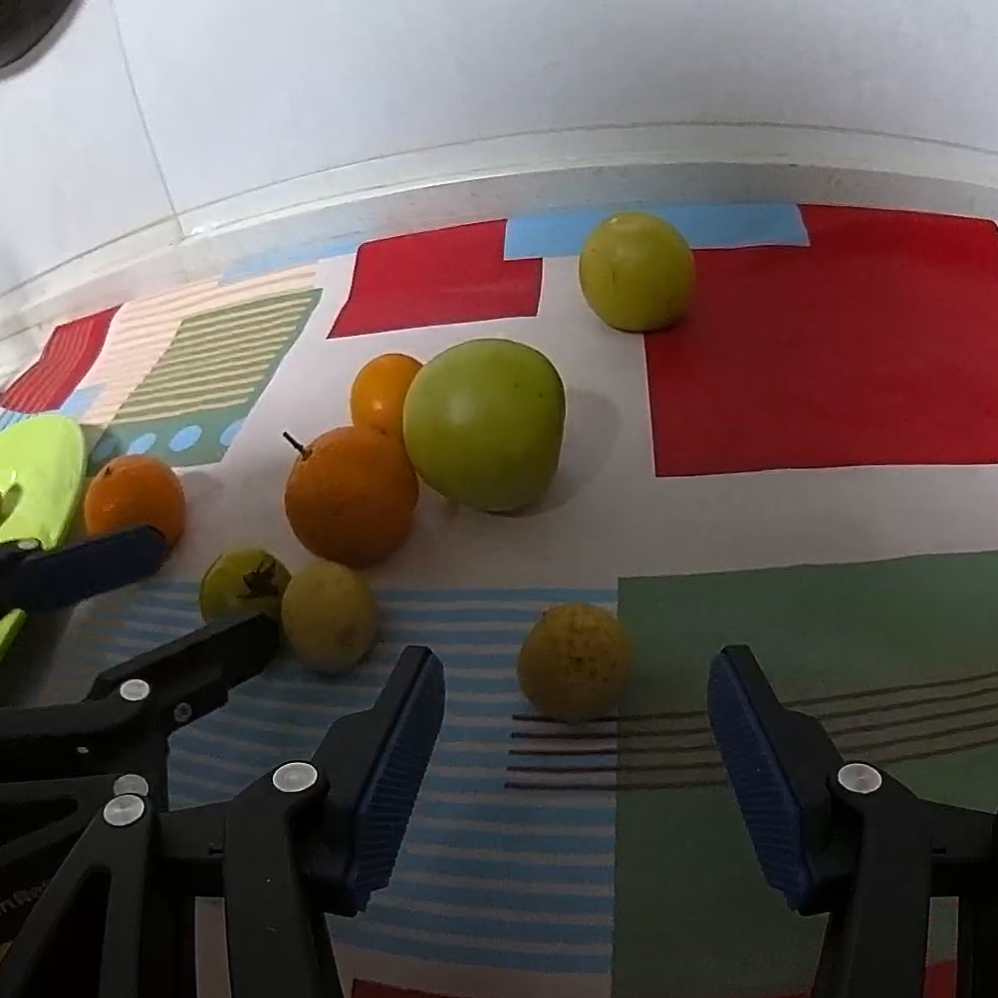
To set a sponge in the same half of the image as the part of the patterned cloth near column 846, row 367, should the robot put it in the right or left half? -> right
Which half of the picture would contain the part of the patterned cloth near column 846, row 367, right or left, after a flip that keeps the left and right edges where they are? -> right
